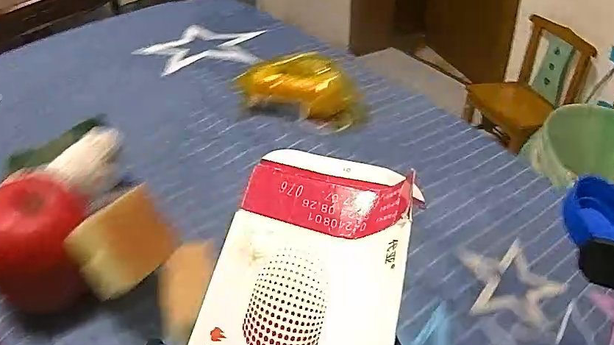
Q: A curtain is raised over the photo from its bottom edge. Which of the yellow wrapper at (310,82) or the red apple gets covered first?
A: The red apple
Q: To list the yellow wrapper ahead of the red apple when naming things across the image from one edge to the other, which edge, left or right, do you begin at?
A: Right
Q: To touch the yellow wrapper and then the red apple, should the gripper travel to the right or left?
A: Left
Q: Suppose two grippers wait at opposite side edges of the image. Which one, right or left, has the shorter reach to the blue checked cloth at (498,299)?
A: Right
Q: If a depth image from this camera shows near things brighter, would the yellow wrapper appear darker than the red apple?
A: Yes
